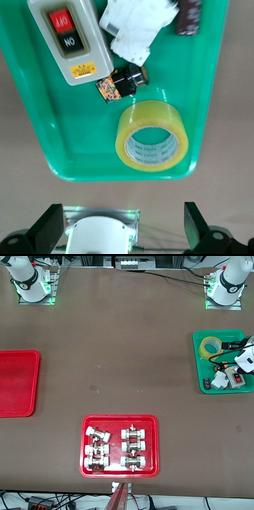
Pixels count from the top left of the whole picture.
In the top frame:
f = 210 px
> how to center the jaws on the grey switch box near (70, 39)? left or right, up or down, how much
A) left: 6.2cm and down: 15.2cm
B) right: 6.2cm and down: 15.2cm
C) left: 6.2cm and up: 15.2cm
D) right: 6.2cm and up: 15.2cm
C
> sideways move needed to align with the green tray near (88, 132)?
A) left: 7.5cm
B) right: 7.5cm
A
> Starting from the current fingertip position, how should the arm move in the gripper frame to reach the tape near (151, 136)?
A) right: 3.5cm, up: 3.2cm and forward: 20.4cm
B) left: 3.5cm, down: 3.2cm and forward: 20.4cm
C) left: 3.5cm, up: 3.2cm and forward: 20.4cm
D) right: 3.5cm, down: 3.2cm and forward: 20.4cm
A
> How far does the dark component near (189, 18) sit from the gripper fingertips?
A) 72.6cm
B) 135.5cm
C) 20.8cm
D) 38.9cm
C
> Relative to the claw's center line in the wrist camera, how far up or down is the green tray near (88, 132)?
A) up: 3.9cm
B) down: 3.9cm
A
